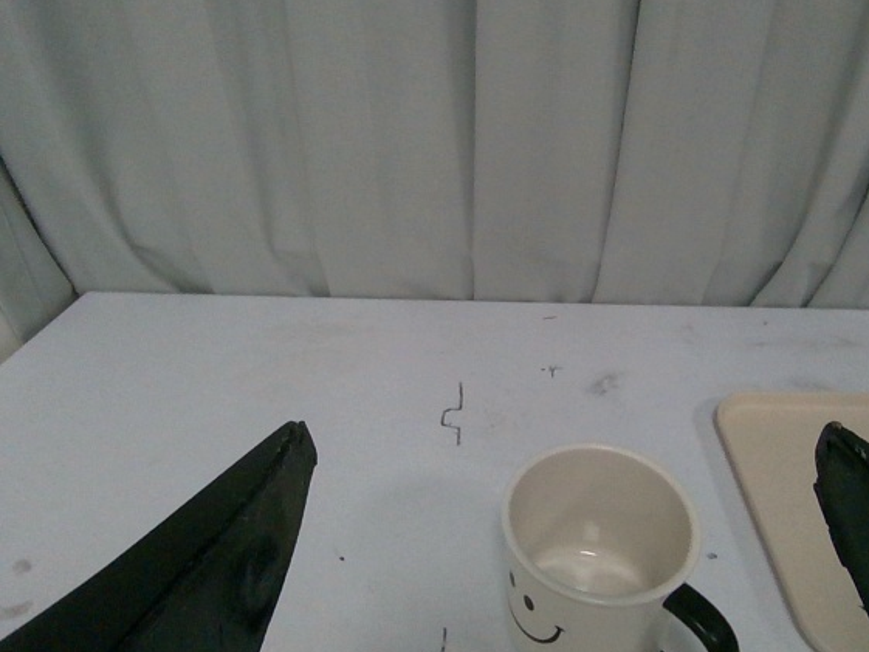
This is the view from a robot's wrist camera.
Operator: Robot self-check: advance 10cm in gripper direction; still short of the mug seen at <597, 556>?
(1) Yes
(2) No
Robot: (1) Yes
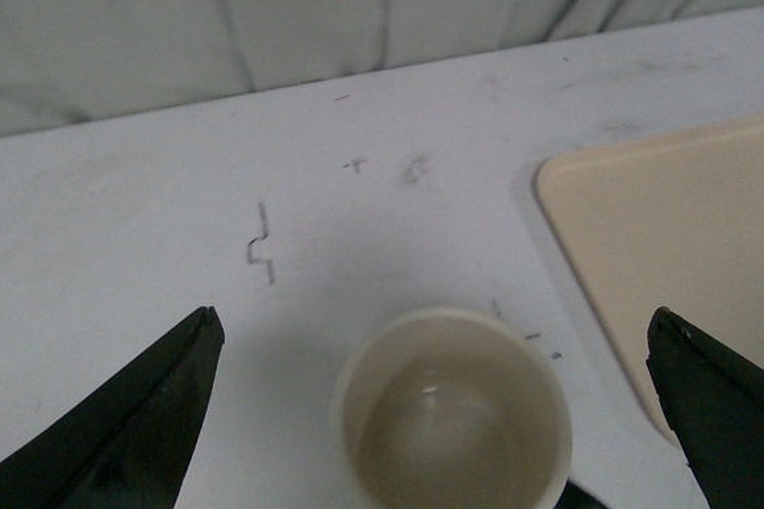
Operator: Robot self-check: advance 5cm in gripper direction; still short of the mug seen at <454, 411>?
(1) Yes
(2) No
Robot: (1) Yes
